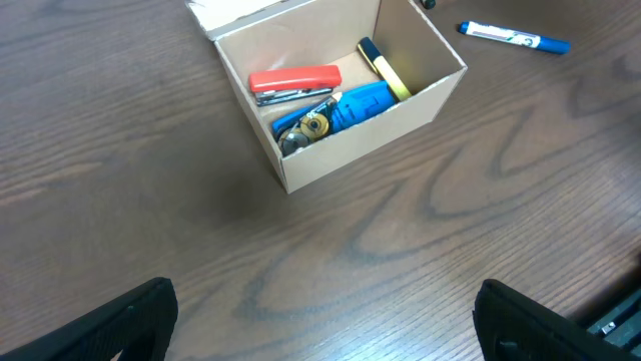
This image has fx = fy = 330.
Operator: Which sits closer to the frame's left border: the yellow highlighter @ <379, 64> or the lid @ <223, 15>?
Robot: the lid
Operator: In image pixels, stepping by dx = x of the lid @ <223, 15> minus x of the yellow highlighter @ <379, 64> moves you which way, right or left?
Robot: left
